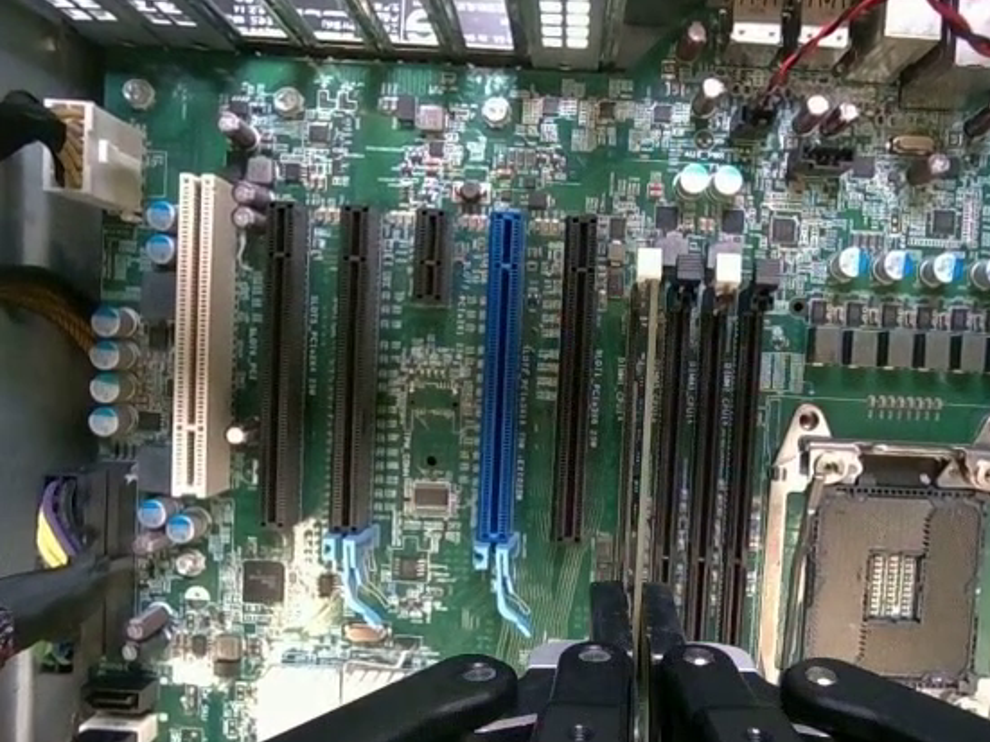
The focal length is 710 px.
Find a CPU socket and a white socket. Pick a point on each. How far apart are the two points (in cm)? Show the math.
CPU socket: at (895, 575), depth ≈ 20.2 cm
White socket: at (203, 333), depth ≈ 18.2 cm
Offset across the image ≈ 20.0 cm
Depth offset = 20.2 - 18.2 = 2.0 cm
Distance = √(offset across the image² + depth offset²) = √(20.0² + 2.0²) = 20.1 cm
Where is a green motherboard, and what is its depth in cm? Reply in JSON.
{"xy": [432, 450], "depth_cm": 20.0}
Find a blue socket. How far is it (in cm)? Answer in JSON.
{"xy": [500, 378], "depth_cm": 19.0}
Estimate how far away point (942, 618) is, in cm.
20.2
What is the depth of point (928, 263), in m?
0.194
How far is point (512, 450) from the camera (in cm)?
19.5
